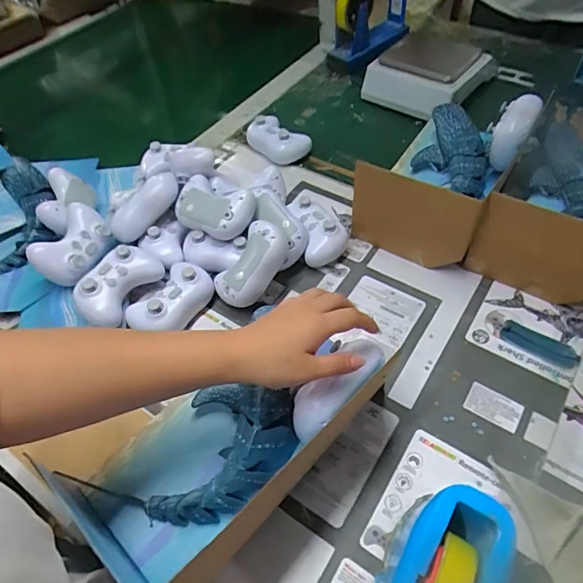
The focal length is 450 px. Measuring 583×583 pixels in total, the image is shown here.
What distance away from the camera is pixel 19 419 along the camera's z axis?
0.989ft

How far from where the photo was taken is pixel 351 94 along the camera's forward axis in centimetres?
91.9

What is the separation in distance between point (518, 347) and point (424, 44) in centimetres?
84.5

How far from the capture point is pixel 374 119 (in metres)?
0.87

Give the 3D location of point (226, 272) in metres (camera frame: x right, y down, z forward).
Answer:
(-0.084, -0.025, 0.582)

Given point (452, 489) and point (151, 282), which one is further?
point (151, 282)

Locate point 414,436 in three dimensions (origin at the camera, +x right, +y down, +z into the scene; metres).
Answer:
(0.128, 0.150, 0.470)

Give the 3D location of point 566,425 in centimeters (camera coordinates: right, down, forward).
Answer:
(28.7, 14.0, 47.3)

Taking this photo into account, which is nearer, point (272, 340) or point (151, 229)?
point (272, 340)

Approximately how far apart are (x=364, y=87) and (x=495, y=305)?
54.0 centimetres

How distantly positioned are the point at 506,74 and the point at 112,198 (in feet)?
2.75

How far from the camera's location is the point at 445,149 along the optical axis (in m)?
0.68

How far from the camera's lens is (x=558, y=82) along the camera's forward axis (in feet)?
3.07

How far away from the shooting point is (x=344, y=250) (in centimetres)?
62.8

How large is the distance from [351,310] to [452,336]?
0.22 metres

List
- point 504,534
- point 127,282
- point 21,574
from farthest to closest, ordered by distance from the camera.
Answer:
1. point 127,282
2. point 504,534
3. point 21,574

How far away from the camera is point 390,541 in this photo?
1.343 feet

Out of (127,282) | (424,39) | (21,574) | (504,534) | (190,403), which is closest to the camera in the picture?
(21,574)

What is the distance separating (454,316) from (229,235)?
303 mm

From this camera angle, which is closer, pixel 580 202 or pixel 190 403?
pixel 190 403

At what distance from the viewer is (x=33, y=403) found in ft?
0.99

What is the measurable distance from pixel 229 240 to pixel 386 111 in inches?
18.61

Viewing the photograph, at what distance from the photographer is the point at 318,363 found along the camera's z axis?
0.35m
